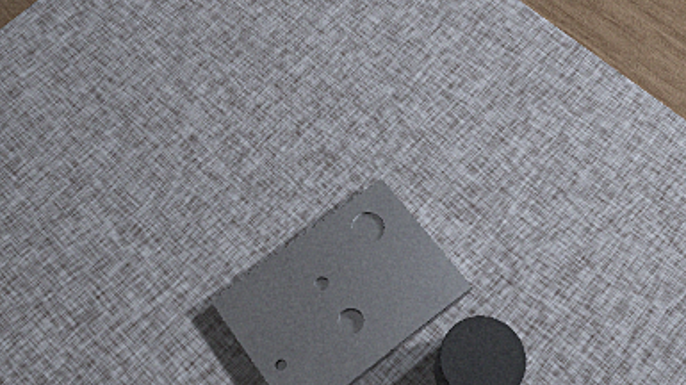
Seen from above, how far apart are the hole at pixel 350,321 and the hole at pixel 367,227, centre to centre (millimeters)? 71
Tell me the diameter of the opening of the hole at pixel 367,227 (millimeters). 25
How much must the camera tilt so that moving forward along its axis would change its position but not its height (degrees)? 69
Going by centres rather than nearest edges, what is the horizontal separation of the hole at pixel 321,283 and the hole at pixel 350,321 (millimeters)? 35
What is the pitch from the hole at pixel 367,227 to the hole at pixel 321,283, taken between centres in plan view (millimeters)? 54
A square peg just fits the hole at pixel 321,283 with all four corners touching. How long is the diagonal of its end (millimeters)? 10
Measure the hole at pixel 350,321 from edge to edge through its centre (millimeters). 19
